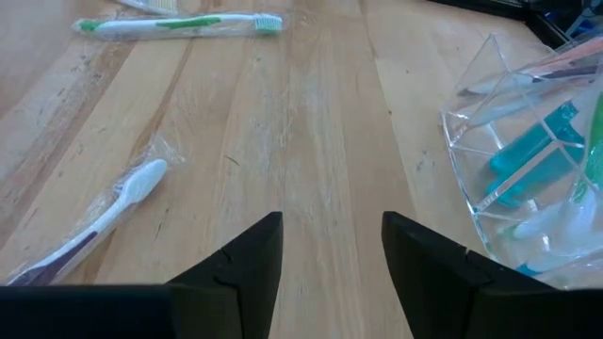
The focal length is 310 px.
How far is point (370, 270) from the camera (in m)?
0.180
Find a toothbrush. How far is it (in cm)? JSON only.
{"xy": [267, 23], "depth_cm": 31.7}
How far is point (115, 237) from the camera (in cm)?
16.4
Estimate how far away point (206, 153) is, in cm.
21.1
